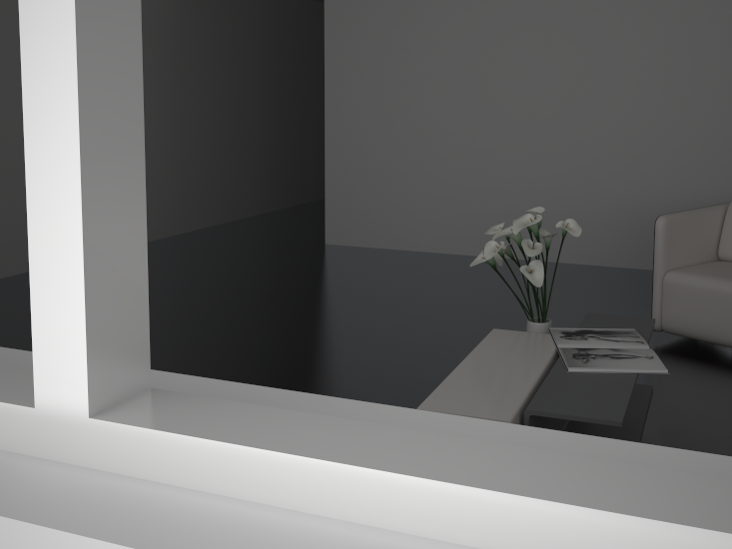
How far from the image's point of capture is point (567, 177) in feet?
21.0

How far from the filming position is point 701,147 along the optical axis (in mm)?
5973

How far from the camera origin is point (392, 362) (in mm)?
4259

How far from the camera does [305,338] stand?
184 inches

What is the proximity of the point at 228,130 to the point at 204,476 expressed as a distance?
7651 millimetres

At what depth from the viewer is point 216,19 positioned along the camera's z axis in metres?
8.02

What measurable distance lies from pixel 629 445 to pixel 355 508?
0.38 metres

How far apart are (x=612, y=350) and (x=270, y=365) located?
5.47 ft

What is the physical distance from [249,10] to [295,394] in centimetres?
778

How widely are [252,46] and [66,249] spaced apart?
26.1 feet

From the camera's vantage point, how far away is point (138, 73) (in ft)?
3.46

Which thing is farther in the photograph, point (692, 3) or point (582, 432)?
point (692, 3)

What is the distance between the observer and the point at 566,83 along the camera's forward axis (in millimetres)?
6271

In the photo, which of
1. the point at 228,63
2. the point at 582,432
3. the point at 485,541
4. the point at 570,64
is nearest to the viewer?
the point at 485,541

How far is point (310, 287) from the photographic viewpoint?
5.80 meters

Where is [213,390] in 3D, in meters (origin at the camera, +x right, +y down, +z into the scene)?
(-0.22, 0.17, 1.31)

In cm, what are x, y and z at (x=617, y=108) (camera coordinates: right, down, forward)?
(181, -119, 616)

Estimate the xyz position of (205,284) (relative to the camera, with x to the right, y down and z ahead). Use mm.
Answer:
(-1057, 61, 5910)

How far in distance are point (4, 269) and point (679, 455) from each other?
583 centimetres

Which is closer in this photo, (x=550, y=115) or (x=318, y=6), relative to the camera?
(x=550, y=115)

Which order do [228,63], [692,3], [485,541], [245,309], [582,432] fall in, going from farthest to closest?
[228,63]
[692,3]
[245,309]
[582,432]
[485,541]

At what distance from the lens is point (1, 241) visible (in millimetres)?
6097

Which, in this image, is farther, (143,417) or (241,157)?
(241,157)
